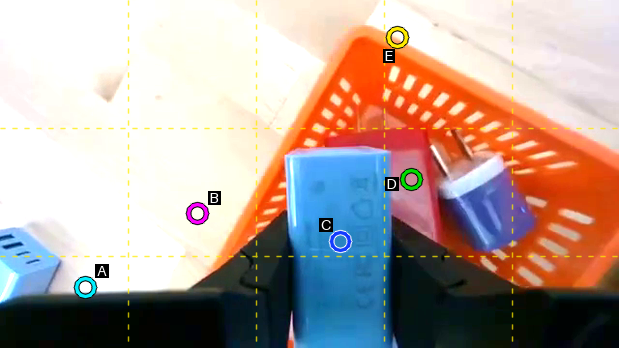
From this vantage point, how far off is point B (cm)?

19.1

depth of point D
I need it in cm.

11.2

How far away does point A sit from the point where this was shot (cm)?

21.4

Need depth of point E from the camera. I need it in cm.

16.0

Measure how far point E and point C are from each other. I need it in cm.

12.5

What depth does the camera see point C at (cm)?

7.7

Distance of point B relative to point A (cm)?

10.5

